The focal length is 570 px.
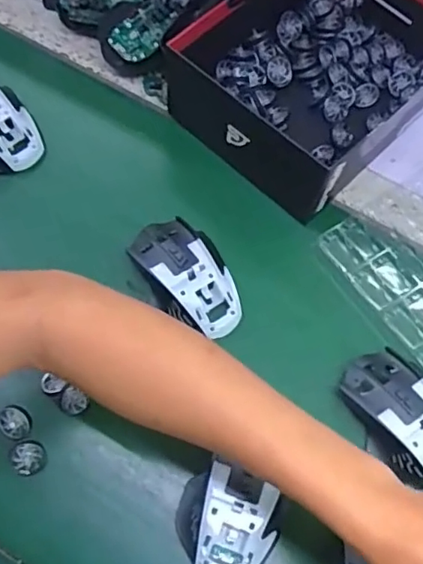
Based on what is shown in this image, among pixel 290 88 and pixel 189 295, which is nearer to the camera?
pixel 189 295

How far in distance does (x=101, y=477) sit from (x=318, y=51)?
46.3cm

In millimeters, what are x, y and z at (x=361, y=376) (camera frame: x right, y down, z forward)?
(123, 78, 468)

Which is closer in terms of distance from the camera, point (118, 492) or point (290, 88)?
point (118, 492)

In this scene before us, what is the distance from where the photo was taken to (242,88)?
0.56 metres

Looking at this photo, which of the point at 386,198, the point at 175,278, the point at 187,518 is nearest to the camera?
the point at 187,518

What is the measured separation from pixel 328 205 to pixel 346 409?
0.20m

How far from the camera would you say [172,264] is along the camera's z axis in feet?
1.56

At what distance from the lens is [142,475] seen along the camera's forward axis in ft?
1.45

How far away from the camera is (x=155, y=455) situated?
1.469 ft

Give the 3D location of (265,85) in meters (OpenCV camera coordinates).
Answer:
(0.054, -0.196, 0.575)

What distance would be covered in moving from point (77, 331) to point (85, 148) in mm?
288

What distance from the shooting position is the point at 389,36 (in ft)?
2.00

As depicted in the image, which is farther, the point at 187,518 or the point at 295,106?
the point at 295,106

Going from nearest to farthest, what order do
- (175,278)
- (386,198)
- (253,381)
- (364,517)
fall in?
(364,517)
(253,381)
(175,278)
(386,198)

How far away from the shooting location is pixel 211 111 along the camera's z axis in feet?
1.72

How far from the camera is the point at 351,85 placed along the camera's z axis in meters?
0.59

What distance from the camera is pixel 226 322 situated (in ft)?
1.59

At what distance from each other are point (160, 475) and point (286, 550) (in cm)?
11.0

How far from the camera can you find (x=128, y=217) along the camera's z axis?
1.798ft

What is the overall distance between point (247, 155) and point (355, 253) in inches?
5.25

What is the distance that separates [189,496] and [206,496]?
3.1cm

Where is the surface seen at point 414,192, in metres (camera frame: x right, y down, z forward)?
(0.199, -0.088, 0.566)
